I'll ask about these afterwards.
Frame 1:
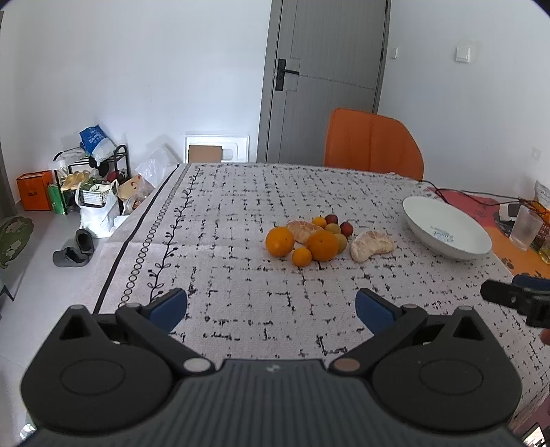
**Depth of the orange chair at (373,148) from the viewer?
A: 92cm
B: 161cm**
A: 92cm

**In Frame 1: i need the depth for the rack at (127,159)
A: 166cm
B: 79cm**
A: 166cm

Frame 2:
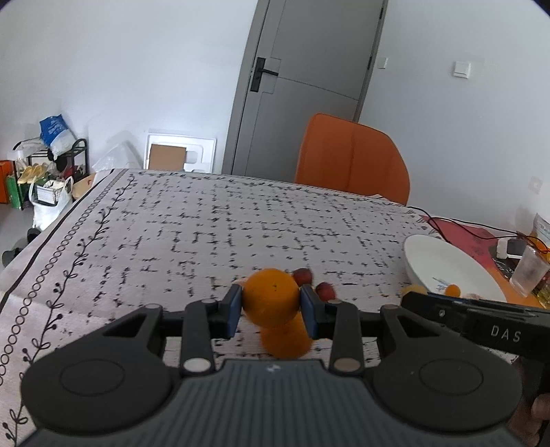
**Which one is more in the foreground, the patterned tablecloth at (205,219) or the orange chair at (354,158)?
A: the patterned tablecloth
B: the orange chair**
A: the patterned tablecloth

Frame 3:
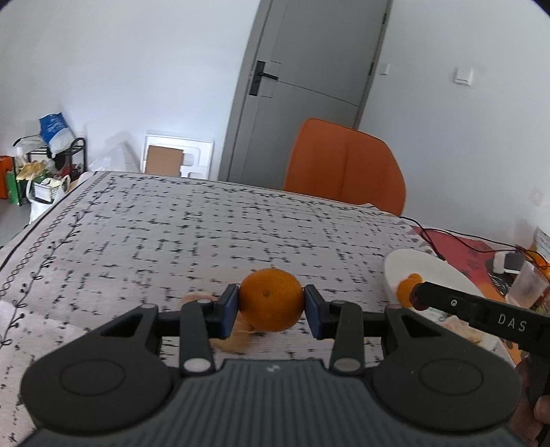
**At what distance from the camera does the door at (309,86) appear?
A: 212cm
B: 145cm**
B: 145cm

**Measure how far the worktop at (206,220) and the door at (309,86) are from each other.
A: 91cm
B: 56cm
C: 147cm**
C: 147cm

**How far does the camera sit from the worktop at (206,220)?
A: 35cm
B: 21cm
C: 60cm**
A: 35cm

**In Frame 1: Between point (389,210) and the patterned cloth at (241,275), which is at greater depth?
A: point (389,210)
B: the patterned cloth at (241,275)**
A: point (389,210)

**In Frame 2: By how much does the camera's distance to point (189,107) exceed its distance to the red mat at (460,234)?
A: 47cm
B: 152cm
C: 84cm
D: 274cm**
C: 84cm

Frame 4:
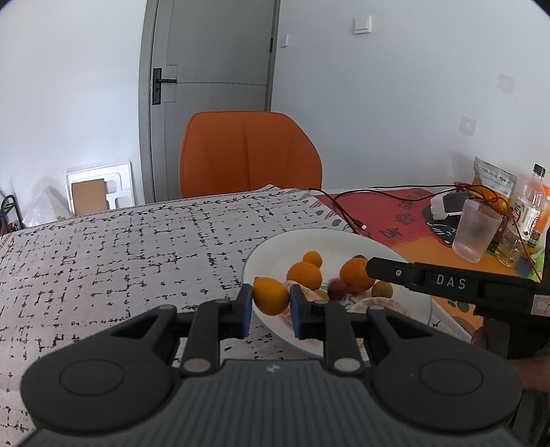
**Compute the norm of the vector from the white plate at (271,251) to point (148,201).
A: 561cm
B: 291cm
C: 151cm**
C: 151cm

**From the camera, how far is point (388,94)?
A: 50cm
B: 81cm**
B: 81cm

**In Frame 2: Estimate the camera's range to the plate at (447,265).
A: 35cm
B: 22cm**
A: 35cm

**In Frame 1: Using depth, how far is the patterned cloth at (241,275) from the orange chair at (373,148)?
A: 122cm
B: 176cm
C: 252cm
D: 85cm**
D: 85cm

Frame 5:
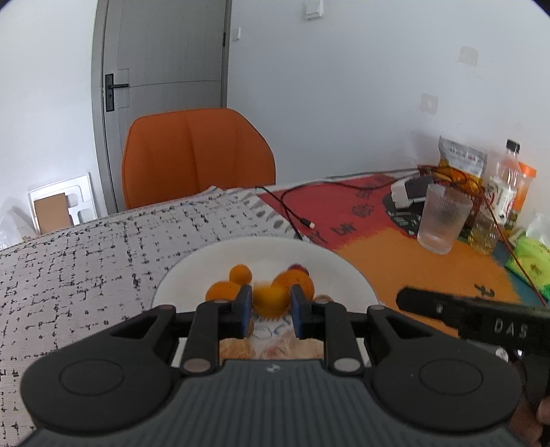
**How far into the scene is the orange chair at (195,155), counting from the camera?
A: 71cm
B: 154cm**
A: 71cm

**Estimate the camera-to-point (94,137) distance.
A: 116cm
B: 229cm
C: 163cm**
A: 116cm

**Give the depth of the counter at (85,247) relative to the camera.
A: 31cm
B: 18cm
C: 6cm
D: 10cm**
A: 31cm

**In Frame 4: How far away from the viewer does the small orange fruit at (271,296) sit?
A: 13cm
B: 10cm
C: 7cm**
A: 13cm

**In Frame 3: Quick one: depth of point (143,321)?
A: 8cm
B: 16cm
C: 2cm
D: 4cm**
A: 8cm

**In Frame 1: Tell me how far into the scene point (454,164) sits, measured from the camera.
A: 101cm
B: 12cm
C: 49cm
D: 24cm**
A: 101cm

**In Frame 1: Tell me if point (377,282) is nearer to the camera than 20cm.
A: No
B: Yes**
A: No

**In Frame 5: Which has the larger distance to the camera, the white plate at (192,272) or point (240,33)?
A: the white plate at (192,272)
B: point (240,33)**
B: point (240,33)

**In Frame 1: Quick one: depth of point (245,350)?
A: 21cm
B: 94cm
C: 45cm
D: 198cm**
A: 21cm

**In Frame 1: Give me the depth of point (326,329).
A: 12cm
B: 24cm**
B: 24cm

